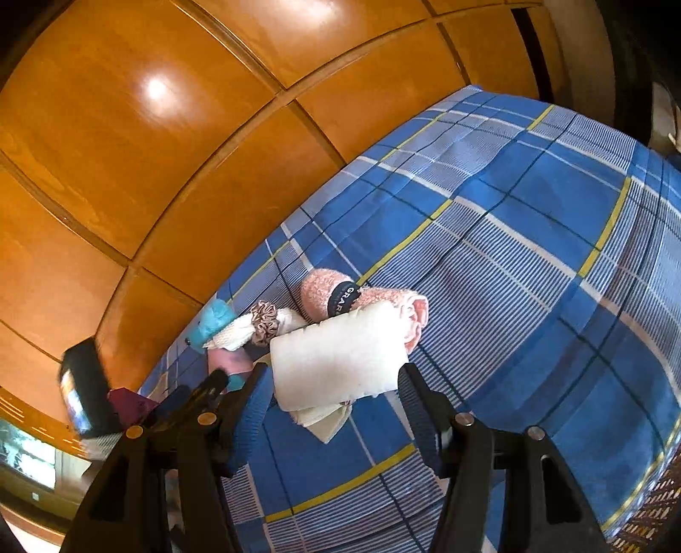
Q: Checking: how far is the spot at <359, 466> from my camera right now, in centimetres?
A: 17.0 cm
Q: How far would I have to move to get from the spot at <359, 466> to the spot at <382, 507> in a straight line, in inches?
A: 1.5 in
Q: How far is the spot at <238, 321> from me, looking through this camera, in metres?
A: 0.264 m
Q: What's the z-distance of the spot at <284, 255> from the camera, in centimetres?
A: 36.6 cm
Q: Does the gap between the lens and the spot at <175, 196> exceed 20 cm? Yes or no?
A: Yes
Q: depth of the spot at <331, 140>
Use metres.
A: 0.393 m
